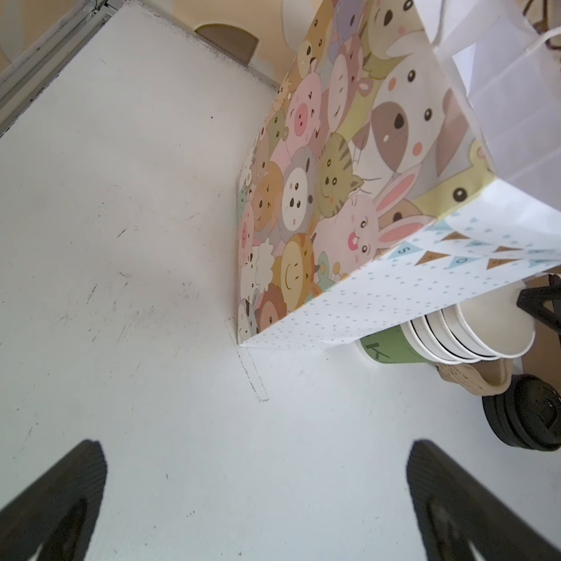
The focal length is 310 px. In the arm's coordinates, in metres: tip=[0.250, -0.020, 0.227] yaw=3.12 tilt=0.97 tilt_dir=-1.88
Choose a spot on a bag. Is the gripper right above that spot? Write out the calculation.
Bag: pixel (345, 194)
Where the gripper would land: (160, 448)
Gap right in the image ~ 0.064 m
Gap up in the image ~ 0.128 m
Image right, in the arm's axes = (cos(yaw), sin(yaw)) = (cos(3.12), sin(3.12)) = (-1.000, 0.022)
Image up, in the arm's axes = (-sin(yaw), cos(yaw)) = (-0.022, -1.000)
Move = gap right * image right + gap up * image up = 0.064 * (-1.000, 0.022) + 0.128 * (-0.022, -1.000) = (-0.067, -0.127) m
New position = tip + move = (0.250, -0.020) + (-0.067, -0.127) = (0.183, -0.147) m
Length of the move = sqrt((-0.067)**2 + (-0.127)**2) = 0.144 m
Lined up (within 0.02 m)? 0.144 >= 0.02, so no
